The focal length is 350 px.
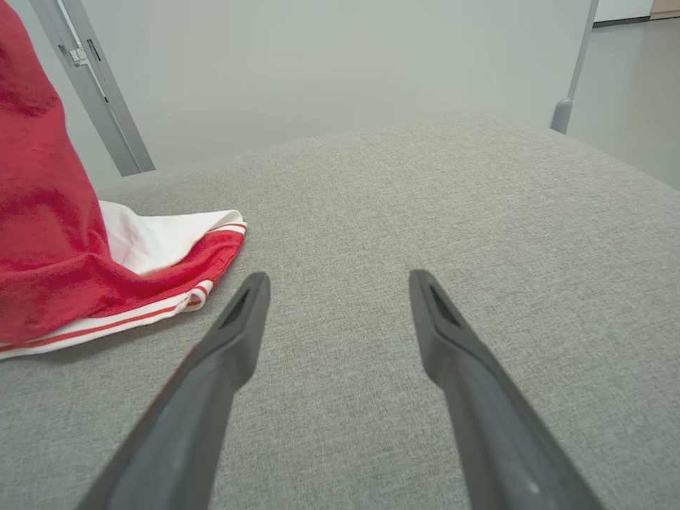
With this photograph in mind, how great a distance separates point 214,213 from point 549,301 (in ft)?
0.80

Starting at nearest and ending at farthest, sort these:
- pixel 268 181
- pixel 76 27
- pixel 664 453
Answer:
pixel 664 453
pixel 268 181
pixel 76 27

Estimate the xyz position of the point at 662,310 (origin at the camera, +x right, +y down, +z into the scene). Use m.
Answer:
(0.186, 0.032, 0.203)

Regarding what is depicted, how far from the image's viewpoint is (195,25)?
0.58 m

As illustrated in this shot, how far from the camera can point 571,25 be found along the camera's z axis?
736mm

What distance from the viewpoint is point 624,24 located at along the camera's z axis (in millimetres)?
2813

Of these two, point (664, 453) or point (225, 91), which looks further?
point (225, 91)

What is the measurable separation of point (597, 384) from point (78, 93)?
0.82m

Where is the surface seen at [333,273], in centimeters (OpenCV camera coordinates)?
(-0.5, 1.3, 23.7)

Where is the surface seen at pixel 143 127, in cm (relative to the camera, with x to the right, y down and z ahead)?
(-38.6, -25.0, 66.1)

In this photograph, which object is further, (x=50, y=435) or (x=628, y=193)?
(x=628, y=193)

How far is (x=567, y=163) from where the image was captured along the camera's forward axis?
33.6cm

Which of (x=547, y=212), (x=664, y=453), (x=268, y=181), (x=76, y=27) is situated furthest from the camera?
(x=76, y=27)

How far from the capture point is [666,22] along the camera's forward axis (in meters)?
2.68

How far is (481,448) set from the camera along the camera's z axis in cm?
6.2

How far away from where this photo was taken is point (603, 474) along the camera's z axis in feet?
0.48

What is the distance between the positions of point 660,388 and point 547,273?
0.08 m

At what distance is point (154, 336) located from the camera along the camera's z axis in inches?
8.13

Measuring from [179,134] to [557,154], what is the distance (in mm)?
650

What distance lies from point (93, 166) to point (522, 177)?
761mm

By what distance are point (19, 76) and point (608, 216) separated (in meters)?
0.39

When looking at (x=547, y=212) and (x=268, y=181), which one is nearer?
(x=547, y=212)

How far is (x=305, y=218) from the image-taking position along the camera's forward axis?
288 mm
